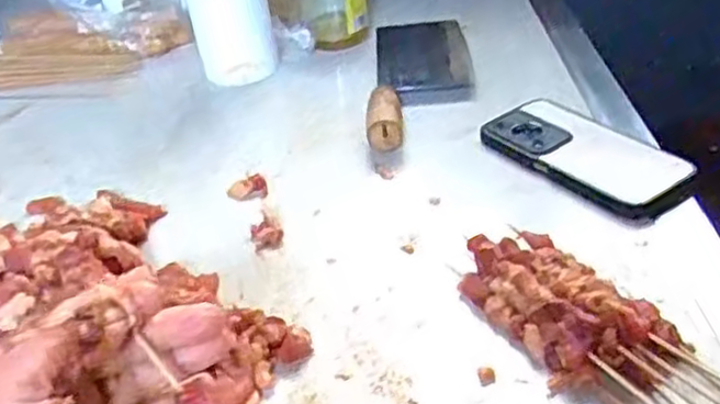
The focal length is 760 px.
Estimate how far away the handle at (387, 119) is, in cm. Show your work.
Edge pixels: (384, 85), (384, 153)
Real size ~ 6.1 cm
Apparent size = 153 - 85 = 68 px
Distance = focal length * real size / apparent size = 760 * 6.1 / 68 = 68.2 cm
